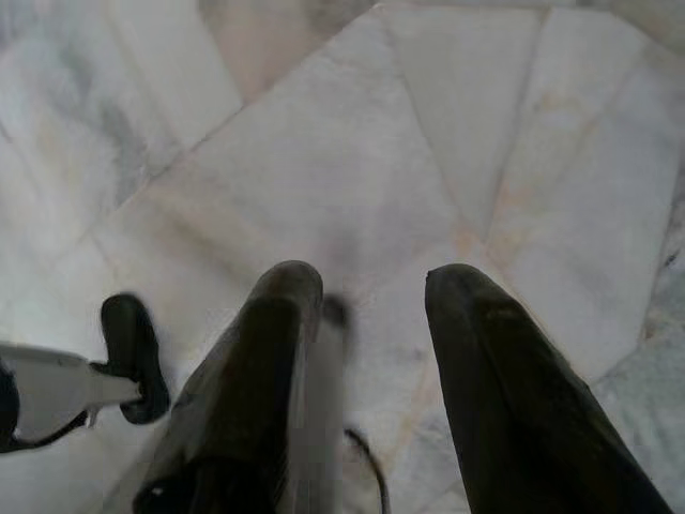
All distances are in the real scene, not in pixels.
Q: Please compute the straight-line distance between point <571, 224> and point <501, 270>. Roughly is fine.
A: around 126mm
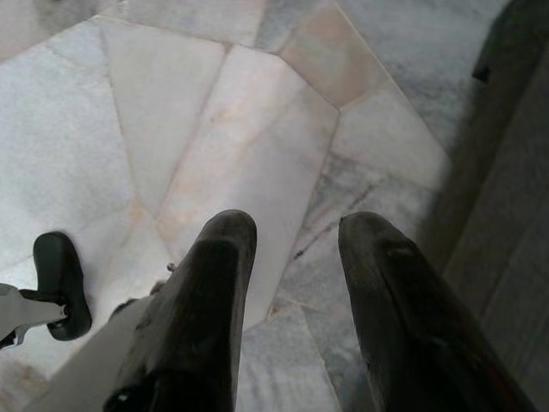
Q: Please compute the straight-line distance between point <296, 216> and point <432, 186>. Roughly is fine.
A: around 278mm
